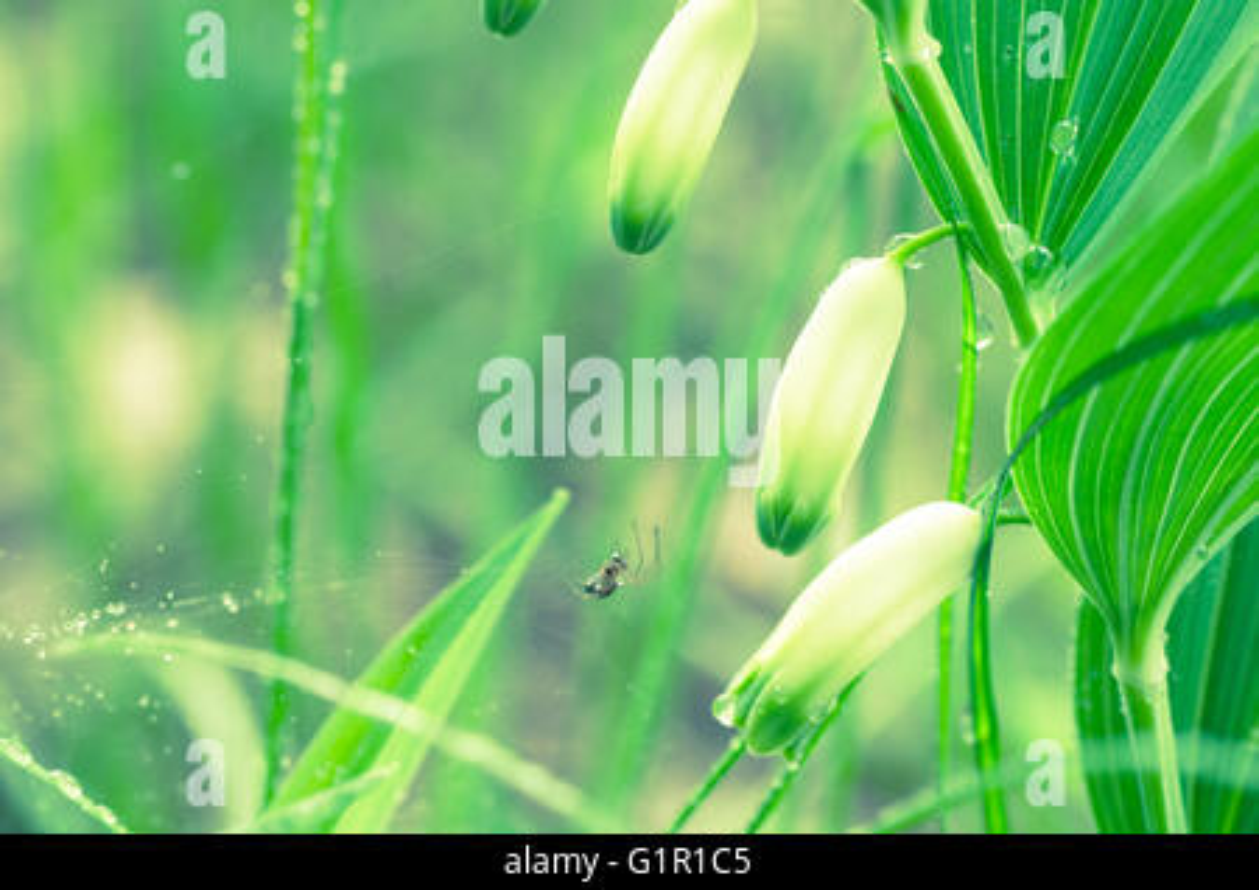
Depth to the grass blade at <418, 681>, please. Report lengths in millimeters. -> 144 mm
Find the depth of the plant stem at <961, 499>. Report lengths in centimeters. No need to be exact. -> 13 cm
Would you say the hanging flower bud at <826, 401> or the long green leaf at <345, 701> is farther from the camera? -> The long green leaf
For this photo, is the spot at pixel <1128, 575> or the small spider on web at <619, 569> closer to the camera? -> The spot at pixel <1128, 575>
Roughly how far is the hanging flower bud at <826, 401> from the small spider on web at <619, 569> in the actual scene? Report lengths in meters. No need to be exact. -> 0.04 m
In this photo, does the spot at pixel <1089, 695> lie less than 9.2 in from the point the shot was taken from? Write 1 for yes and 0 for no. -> 1
